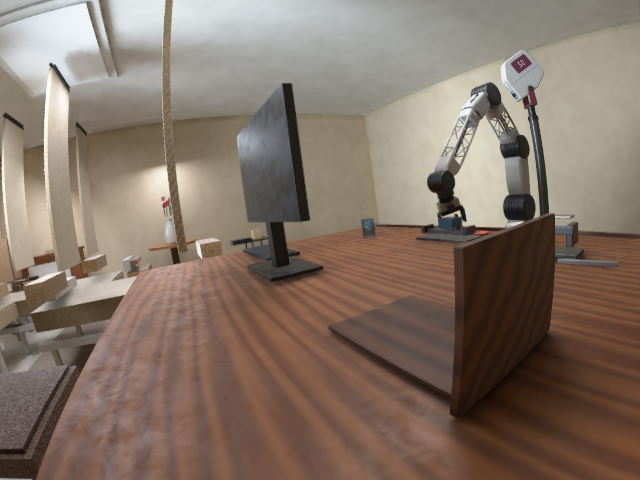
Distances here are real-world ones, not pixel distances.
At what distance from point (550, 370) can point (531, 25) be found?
164.07 inches

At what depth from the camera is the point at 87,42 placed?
1764 millimetres

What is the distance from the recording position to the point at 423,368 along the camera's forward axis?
33.3 centimetres

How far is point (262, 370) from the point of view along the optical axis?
40.6 centimetres

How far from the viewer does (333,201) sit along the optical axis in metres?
6.534

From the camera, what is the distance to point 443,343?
0.382 meters

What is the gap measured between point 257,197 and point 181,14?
2343 millimetres

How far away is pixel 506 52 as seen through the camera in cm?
322.1

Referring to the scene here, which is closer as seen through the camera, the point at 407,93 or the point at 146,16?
the point at 146,16

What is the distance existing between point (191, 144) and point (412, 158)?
4.325 m

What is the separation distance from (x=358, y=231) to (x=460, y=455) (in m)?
1.738

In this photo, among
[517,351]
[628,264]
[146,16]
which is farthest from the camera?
[146,16]

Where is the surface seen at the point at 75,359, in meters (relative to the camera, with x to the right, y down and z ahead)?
(-2.294, 1.121, 2.010)

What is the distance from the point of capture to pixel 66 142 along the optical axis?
7.550ft

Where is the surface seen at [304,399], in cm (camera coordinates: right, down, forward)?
(-1.9, 19.2, 32.8)

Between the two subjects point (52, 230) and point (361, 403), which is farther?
point (52, 230)

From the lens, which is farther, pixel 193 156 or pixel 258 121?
pixel 193 156

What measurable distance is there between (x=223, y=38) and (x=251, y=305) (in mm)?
3124

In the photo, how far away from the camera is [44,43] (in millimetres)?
1443

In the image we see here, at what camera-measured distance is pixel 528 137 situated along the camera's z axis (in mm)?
3502

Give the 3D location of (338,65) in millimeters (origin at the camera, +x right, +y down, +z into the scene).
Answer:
(265, -2497, 3809)

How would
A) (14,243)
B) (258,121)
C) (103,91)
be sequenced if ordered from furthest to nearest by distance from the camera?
1. (103,91)
2. (14,243)
3. (258,121)

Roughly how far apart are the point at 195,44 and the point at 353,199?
483.7 cm
